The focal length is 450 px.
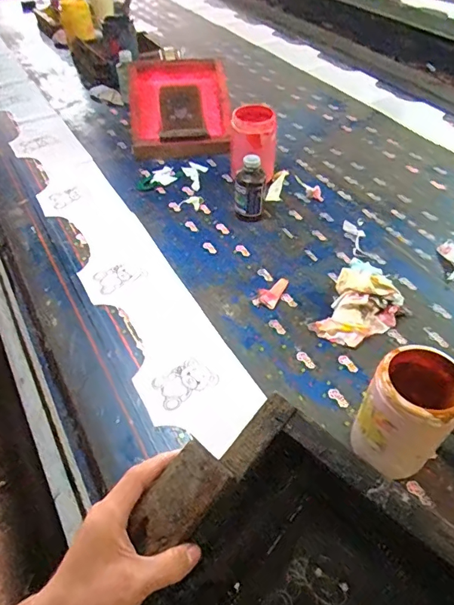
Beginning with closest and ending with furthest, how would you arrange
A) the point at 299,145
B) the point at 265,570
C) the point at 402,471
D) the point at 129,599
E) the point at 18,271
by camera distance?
the point at 129,599
the point at 265,570
the point at 402,471
the point at 18,271
the point at 299,145

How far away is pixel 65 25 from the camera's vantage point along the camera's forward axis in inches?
58.15

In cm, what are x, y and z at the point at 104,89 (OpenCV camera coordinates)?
(-36.6, -63.7, 134.1)

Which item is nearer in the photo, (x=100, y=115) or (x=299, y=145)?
(x=299, y=145)

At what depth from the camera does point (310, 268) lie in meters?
0.832

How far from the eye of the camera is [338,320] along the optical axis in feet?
2.387

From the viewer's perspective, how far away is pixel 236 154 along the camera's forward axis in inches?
36.32

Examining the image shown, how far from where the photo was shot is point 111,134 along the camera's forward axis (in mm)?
1150

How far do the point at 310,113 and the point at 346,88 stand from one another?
0.192 metres

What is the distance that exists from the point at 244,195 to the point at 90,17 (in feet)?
3.793

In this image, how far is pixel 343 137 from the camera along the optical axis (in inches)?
44.67

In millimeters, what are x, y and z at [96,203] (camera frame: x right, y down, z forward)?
(-278, -210, 956)

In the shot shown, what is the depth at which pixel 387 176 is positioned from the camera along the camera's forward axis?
101.3 cm

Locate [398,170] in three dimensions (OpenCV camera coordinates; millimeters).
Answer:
(393, -303, 1029)

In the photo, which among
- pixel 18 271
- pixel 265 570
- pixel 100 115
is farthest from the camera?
pixel 100 115

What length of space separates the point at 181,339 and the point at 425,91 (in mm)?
1397

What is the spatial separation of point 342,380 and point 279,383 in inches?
3.69

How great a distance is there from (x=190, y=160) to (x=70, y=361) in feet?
1.856

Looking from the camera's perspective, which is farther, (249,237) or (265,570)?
(249,237)

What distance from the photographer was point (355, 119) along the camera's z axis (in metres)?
1.191

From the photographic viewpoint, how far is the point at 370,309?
2.379ft

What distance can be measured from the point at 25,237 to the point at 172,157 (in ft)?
1.236

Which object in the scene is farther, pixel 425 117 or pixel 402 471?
pixel 425 117
